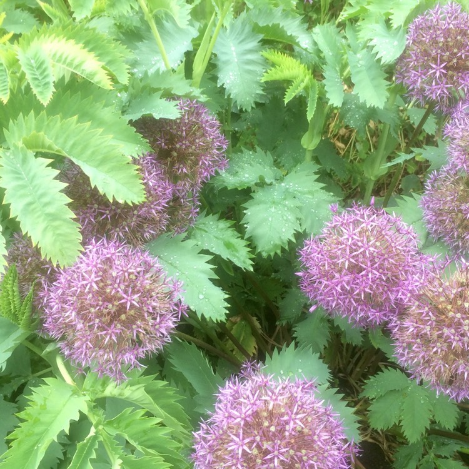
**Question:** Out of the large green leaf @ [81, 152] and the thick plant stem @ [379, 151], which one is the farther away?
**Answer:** The thick plant stem.

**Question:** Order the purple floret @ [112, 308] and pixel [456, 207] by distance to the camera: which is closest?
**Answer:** The purple floret @ [112, 308].

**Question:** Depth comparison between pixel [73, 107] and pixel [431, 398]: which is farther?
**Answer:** Pixel [431, 398].

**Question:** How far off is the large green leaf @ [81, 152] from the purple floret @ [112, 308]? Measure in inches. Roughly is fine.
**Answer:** Approx. 4 in.

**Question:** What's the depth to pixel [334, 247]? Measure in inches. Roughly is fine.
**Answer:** Approx. 21 in.

